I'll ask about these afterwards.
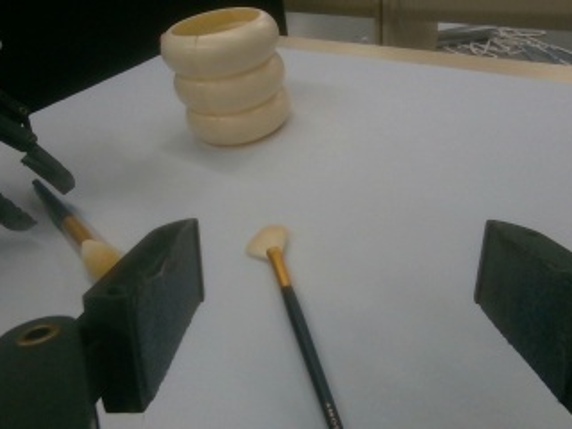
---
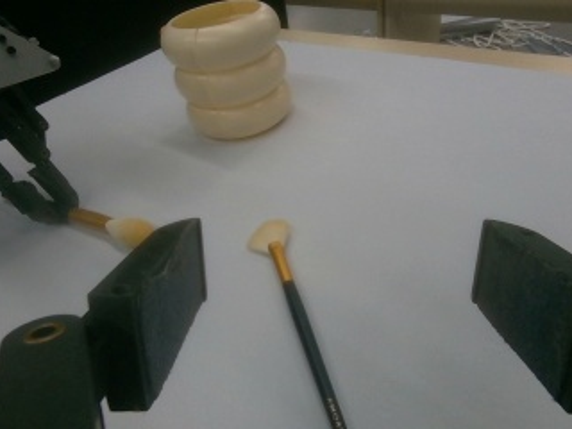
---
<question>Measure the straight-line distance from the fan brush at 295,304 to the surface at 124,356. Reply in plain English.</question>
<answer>It comes to 14.7 cm.</answer>
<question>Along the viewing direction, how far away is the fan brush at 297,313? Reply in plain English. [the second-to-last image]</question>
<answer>Somewhere near 20.9 cm.</answer>
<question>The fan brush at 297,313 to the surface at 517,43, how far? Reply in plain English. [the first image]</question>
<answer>About 248.4 cm.</answer>
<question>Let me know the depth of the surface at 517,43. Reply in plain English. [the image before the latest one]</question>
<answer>Roughly 208.7 cm.</answer>
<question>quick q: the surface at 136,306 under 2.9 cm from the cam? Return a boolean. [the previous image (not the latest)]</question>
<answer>False</answer>
